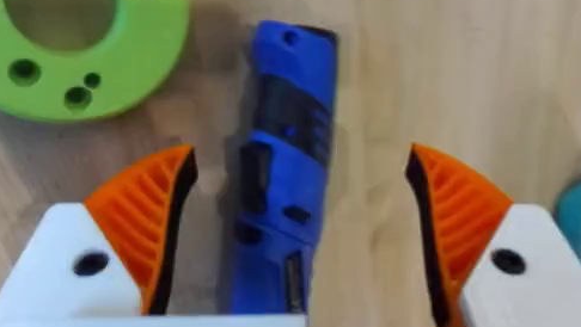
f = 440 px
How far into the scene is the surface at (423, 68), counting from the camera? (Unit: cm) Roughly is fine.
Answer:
30 centimeters
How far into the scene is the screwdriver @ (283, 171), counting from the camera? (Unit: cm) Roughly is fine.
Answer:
21 centimeters
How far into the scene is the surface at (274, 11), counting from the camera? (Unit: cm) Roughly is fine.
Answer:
23 centimeters
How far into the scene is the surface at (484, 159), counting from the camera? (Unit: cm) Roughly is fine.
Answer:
37 centimeters
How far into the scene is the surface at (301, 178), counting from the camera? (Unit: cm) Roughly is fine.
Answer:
22 centimeters
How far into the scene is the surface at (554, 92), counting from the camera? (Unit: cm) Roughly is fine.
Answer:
39 centimeters
